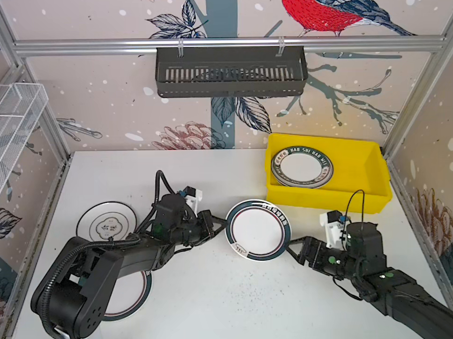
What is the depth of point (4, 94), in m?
0.892
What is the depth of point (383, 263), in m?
0.673
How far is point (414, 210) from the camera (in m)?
1.134
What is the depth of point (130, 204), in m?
1.100
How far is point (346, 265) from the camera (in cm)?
71.8
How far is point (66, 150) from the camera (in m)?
1.271
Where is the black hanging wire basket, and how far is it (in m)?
(193, 73), 1.104 m
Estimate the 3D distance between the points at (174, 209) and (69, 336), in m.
0.333
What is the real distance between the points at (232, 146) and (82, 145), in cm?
56.5
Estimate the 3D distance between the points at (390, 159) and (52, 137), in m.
1.251
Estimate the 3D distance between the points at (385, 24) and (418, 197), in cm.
55.3
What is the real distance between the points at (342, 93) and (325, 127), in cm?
14.6
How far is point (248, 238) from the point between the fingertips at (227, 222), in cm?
7.3
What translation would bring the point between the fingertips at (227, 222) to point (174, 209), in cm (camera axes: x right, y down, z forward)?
-12.5, -5.0, -16.4
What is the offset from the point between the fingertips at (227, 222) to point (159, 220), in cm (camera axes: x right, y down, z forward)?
-16.1, -2.5, -15.8
